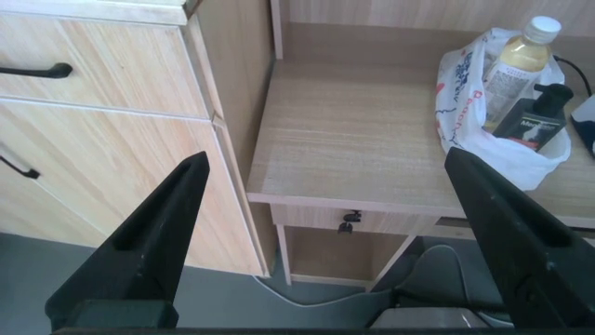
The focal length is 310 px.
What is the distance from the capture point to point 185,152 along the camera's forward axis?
1.503 feet

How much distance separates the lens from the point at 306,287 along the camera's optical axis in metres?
1.054

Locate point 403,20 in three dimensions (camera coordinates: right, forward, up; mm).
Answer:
(239, 678, 339)

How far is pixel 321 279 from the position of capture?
100.1 centimetres

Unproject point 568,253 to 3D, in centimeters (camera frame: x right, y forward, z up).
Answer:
(6.9, 7.7, -2.0)

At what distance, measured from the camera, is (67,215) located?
31.03 inches

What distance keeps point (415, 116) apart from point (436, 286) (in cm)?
74.1

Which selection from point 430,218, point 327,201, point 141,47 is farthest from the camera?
point 430,218

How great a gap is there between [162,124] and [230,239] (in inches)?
15.93

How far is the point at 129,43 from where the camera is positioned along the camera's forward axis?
0.310 meters

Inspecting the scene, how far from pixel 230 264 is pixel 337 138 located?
0.602 meters

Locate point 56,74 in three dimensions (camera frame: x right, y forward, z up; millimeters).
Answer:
(-266, 346, 111)

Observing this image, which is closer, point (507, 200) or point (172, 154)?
point (507, 200)

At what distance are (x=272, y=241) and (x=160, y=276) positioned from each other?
89.3 centimetres

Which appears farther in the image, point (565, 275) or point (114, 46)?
point (114, 46)

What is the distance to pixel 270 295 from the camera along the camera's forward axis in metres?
1.042

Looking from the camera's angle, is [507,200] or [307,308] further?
[307,308]

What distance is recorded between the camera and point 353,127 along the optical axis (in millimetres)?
529

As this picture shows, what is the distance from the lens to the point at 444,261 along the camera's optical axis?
3.572 feet

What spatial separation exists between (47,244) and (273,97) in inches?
44.42

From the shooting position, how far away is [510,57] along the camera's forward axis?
0.435 metres

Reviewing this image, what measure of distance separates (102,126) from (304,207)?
12.45 inches

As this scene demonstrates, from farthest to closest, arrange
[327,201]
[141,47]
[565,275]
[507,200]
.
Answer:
1. [327,201]
2. [141,47]
3. [507,200]
4. [565,275]
